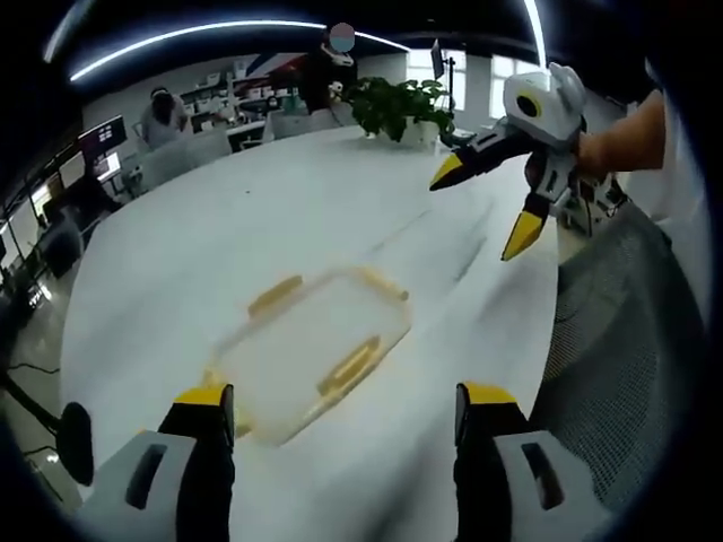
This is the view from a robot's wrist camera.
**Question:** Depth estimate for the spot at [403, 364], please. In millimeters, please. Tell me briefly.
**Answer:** It's roughly 185 millimeters from the lens.

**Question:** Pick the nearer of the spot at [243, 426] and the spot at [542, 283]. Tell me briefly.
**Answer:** the spot at [243, 426]

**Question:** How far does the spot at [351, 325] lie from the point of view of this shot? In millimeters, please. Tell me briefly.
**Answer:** About 216 millimeters.

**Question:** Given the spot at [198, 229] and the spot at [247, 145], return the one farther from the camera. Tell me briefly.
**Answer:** The spot at [247, 145] sits farther back.

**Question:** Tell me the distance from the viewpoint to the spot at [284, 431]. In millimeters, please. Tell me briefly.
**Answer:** 142 millimeters from the camera.

